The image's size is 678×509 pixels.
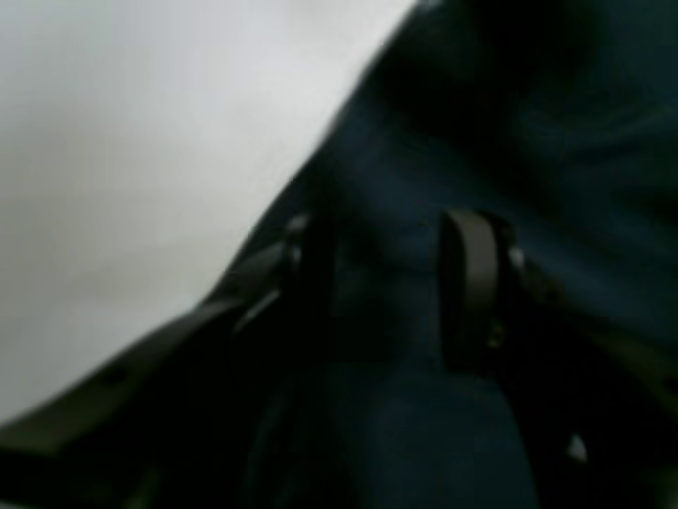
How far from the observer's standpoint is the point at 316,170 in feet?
0.46

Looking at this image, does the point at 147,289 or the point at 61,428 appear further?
the point at 147,289

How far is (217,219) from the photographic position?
0.13 meters

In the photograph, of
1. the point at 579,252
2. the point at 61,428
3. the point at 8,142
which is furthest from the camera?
the point at 579,252

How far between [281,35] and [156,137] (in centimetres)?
5.4

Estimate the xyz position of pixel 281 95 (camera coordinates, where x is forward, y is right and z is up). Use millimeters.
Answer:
(136, -19, 54)

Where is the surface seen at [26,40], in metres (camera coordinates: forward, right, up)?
(0.123, -0.089, 0.062)

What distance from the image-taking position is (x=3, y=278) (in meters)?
0.12

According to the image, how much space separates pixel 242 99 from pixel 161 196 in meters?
0.04

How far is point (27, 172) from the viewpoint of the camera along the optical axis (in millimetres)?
124

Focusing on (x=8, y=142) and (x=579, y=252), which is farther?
(x=579, y=252)

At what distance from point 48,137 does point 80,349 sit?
63 mm

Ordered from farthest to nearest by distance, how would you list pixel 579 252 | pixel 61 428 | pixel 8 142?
pixel 579 252
pixel 8 142
pixel 61 428

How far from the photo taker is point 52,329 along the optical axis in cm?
12.5

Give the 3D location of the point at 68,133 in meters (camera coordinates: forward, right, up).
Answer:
(0.125, -0.079, 0.036)

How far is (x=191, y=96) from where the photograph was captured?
13.1 centimetres

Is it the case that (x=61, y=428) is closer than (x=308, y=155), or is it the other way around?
(x=61, y=428)

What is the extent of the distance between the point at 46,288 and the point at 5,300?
11 millimetres

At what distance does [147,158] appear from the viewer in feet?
0.42

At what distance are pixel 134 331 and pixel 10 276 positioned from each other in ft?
0.12

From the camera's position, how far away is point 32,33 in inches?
4.84

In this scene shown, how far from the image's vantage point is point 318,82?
13.8cm

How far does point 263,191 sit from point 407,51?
0.08 meters
